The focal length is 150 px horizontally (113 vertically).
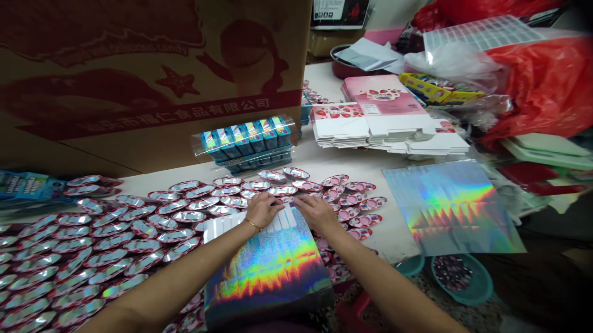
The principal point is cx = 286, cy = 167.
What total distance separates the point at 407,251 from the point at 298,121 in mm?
592

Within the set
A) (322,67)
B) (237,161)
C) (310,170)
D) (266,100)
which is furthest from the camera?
(322,67)

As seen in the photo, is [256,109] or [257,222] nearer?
[257,222]

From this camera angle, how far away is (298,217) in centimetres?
39.1

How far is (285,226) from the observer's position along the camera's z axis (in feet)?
1.24

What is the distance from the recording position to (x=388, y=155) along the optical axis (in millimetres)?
573

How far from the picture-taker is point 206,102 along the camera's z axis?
31.9cm

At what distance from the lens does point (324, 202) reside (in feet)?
1.18

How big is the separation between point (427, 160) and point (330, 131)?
0.39 m

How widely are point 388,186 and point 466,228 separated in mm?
252

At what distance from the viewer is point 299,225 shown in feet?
1.24

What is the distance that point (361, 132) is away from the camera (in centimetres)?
42.1

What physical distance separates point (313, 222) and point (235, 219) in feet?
0.67

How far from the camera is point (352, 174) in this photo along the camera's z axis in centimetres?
53.0

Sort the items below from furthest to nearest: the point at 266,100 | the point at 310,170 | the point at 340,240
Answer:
the point at 310,170
the point at 266,100
the point at 340,240

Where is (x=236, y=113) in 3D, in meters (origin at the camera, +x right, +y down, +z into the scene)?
(-0.122, -0.177, 0.360)

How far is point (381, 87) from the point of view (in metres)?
0.53

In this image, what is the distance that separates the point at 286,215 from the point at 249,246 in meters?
0.13

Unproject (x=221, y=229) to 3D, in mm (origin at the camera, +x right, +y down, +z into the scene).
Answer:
(-163, 207, 367)

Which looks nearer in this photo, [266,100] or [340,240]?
[340,240]

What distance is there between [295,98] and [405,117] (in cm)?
34.0

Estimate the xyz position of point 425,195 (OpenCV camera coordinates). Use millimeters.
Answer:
(453, 123, 477)
